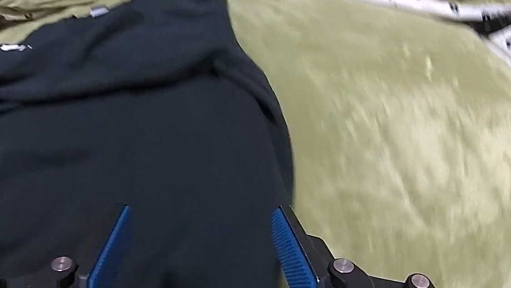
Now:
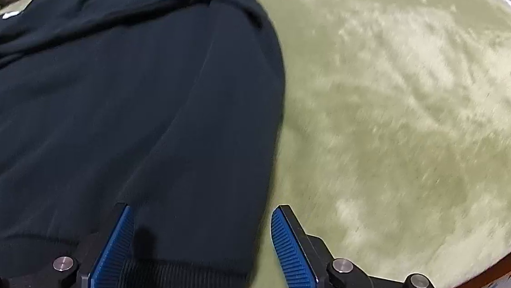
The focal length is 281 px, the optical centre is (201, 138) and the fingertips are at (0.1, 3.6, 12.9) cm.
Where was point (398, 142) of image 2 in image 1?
[389, 249]
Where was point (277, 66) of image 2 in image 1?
[286, 167]
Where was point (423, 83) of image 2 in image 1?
[420, 182]
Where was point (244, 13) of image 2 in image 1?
[255, 100]
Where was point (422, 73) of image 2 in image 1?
[420, 170]
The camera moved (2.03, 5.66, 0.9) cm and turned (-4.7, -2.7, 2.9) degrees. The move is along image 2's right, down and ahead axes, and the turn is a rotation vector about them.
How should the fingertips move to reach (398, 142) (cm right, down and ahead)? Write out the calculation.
In image 1: (389, 249)
Lens distortion: too large to triangulate
Depth by eye ≈ 14.5 cm
Right of the camera ≈ 12.3 cm
Down from the camera ≈ 0.2 cm
Offset = (right, down, depth) − fingertips = (12.3, 0.2, 14.5) − (0.1, 3.6, 12.9) = (12.2, -3.4, 1.6) cm
Between the fingers? no
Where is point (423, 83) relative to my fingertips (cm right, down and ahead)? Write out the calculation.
In image 1: (420, 182)
Lens distortion: too large to triangulate
Depth by eye ≈ 16.6 cm
Right of the camera ≈ 17.4 cm
Down from the camera ≈ -4.4 cm
Offset = (right, down, depth) − fingertips = (17.4, -4.4, 16.6) − (0.1, 3.6, 12.9) = (17.3, -8.0, 3.7) cm
Between the fingers? no
